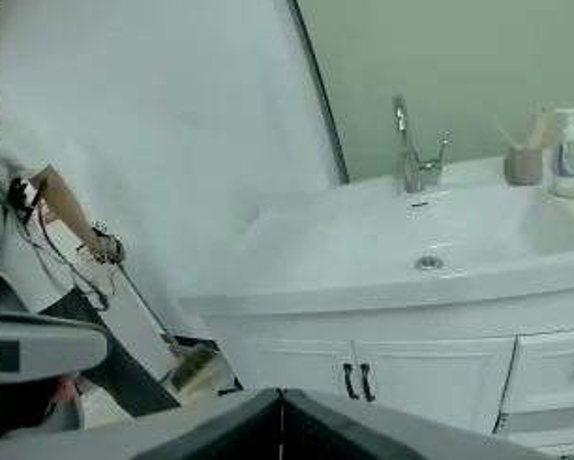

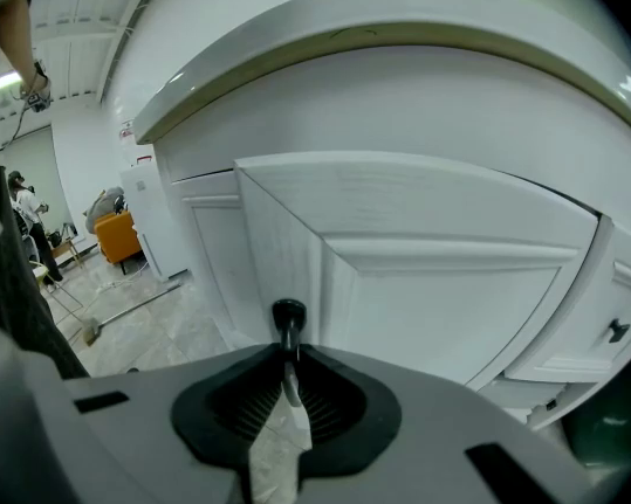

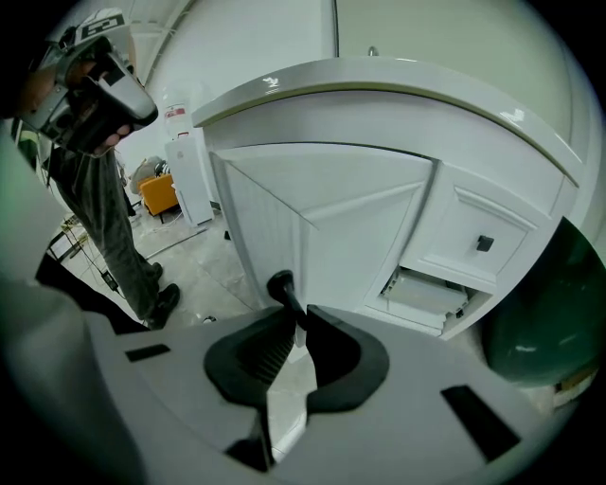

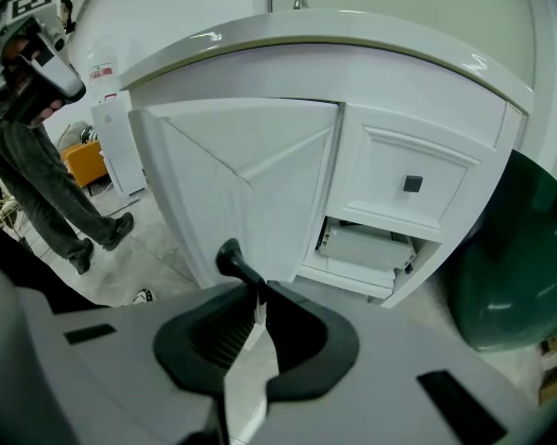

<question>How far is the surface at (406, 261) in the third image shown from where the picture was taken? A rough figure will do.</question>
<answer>26 centimetres</answer>
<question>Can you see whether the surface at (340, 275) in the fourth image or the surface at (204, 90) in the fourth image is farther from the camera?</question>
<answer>the surface at (340, 275) in the fourth image</answer>
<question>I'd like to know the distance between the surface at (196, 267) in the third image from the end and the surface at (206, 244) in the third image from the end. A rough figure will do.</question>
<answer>11 centimetres</answer>
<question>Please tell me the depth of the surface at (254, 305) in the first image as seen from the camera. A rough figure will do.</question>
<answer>50 centimetres</answer>
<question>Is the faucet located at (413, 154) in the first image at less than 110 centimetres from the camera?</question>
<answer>yep</answer>
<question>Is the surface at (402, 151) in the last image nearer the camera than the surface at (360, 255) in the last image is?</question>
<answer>yep</answer>
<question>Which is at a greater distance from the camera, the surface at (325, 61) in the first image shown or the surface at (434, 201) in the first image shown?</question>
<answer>the surface at (325, 61) in the first image shown</answer>
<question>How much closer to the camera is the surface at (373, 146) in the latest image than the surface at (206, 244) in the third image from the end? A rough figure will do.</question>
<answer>8 centimetres</answer>
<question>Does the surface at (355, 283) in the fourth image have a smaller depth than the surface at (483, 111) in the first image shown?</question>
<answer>yep</answer>
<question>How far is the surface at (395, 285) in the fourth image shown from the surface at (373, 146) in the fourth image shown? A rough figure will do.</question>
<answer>44 centimetres</answer>
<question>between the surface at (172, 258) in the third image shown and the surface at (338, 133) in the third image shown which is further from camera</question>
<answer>the surface at (172, 258) in the third image shown</answer>
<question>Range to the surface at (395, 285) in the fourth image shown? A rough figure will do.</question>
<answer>44 centimetres</answer>
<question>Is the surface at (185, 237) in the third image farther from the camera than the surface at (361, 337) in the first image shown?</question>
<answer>yep</answer>
